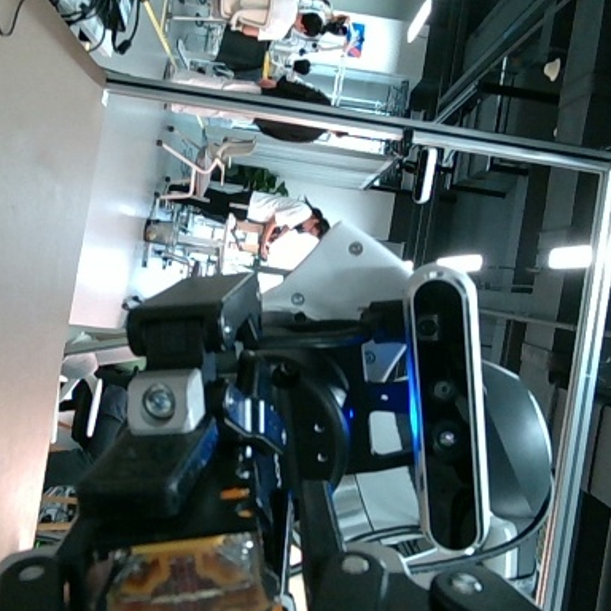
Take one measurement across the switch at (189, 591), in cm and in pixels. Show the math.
Actual size ≈ 3.3 cm
Opposite edges: (99, 603), (263, 583)
Apparent size = √((263 − 99)² + (603 − 583)²) = 165 px
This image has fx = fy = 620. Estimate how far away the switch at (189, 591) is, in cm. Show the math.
Depth = focal length × actual size / apparent size = 620 × 3.3 / 165 = 12.4 cm
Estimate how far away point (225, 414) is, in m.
0.156
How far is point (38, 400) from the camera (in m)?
1.294
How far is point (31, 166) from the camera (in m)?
1.069
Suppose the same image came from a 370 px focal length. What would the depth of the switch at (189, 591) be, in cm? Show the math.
Depth = focal length × actual size / apparent size = 370 × 3.3 / 165 = 7.4 cm
